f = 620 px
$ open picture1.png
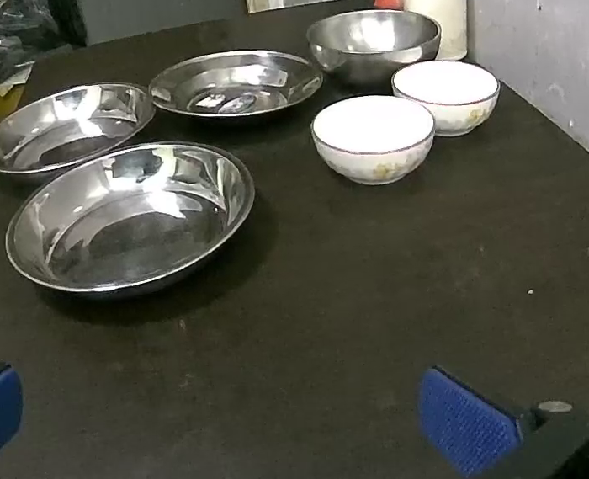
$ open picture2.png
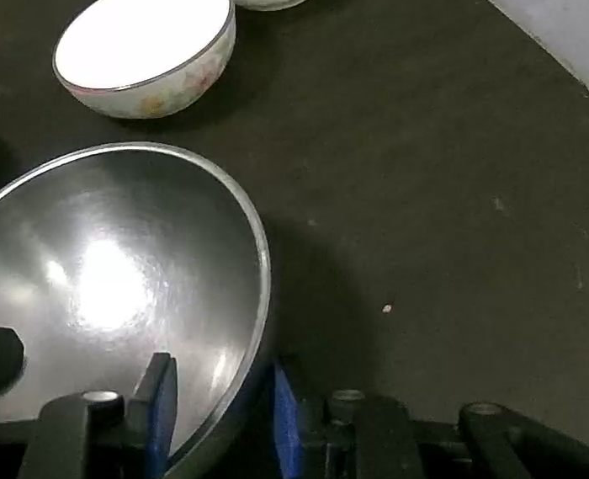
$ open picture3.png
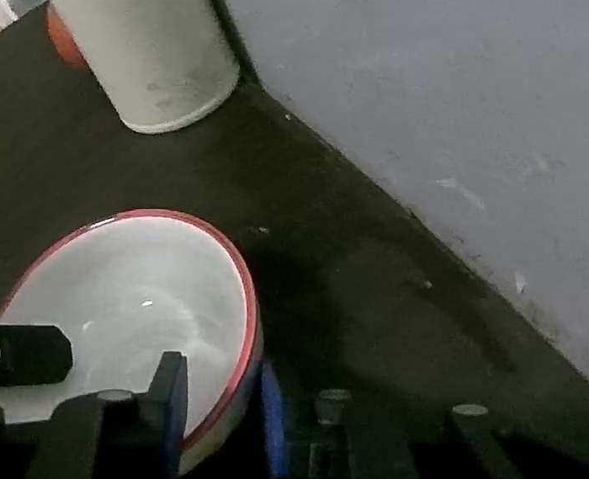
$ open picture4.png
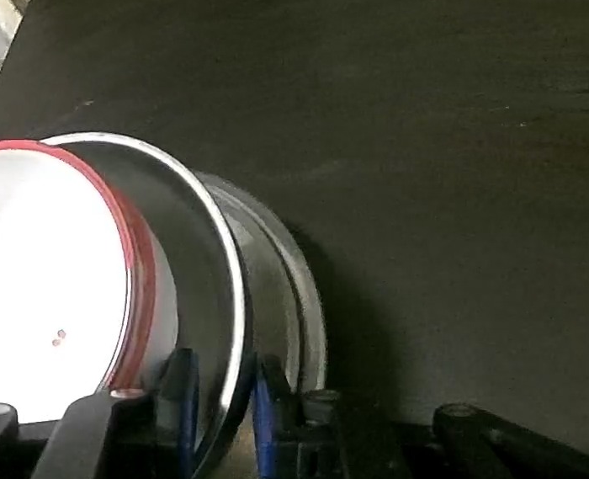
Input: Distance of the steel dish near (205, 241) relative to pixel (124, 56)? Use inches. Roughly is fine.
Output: 9
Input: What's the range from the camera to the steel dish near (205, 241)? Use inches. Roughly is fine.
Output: 6
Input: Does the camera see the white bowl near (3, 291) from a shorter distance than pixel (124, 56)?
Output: yes
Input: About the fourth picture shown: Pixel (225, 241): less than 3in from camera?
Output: no
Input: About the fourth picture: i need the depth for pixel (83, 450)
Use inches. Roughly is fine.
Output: 3
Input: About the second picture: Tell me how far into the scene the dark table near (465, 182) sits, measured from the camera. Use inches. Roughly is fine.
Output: 9
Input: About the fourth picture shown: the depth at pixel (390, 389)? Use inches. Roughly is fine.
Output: 8
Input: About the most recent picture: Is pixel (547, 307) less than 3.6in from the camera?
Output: no
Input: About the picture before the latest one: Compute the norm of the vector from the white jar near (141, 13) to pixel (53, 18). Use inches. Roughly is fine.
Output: 4
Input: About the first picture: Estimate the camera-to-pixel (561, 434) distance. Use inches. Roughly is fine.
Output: 3
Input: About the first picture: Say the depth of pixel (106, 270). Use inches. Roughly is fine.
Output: 15
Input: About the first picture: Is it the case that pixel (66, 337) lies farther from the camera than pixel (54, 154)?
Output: no
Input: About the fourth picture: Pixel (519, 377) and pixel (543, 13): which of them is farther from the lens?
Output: pixel (543, 13)
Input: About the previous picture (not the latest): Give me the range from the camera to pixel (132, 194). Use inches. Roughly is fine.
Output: 11
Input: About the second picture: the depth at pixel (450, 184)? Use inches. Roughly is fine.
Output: 9
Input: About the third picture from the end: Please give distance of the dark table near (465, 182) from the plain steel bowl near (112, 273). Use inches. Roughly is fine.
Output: 5
